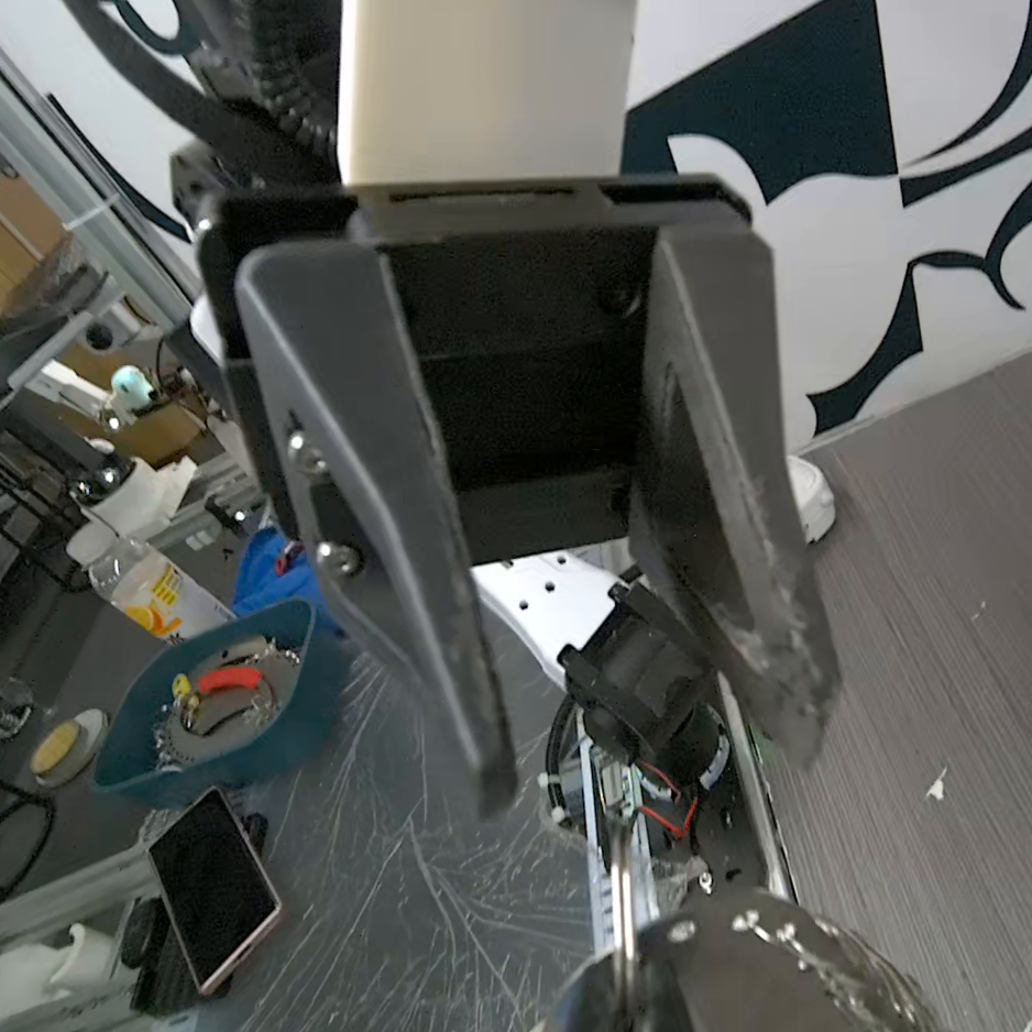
Measure the width of the dark blue bin at x=289, y=625 from the image.
0.255 metres
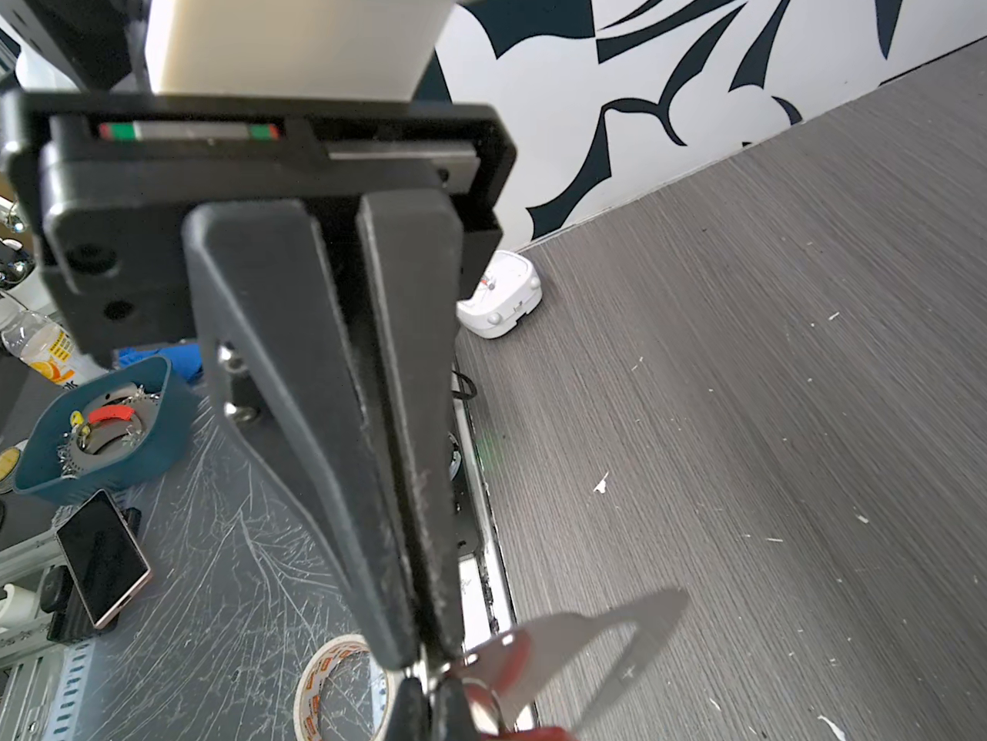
Measure the width of the phone at x=111, y=571 from the image.
0.083 metres
